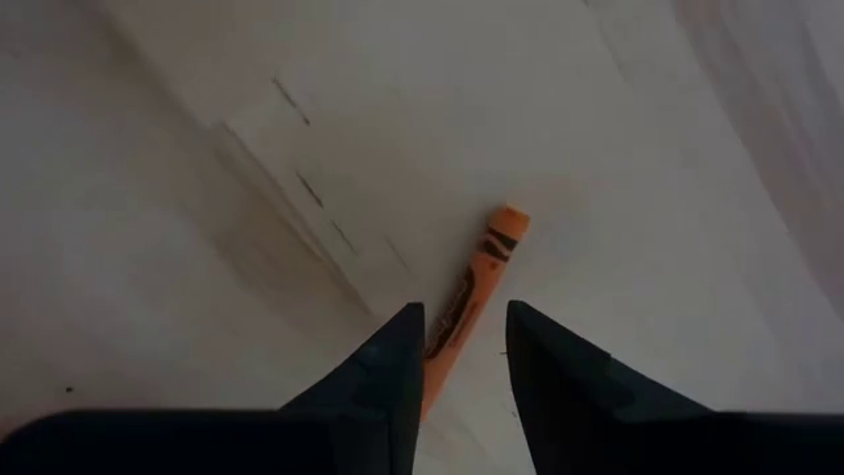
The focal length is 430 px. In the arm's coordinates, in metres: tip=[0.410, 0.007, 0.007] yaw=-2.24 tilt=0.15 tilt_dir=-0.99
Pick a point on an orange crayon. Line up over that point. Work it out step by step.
Orange crayon: at (478, 269)
Where the gripper would land: (463, 300)
Gap right in the image: about 0.004 m
Gap up in the image: about 0.008 m
Image right, in the arm's axes = (cos(yaw), sin(yaw)) = (cos(-2.24), sin(-2.24)) = (-0.620, -0.784)
Image up, in the arm's axes = (-sin(yaw), cos(yaw)) = (0.784, -0.620)
Move = gap right * image right + gap up * image up = 0.004 * (-0.620, -0.784) + 0.008 * (0.784, -0.620) = (0.004, -0.008) m
New position = tip + move = (0.410, 0.007) + (0.004, -0.008) = (0.414, -0.001) m
Distance to move = sqrt(0.004^2 + (-0.008)^2) = 0.009 m
Lined up before moving (within 0.02 m)? 0.009 < 0.02, so yes
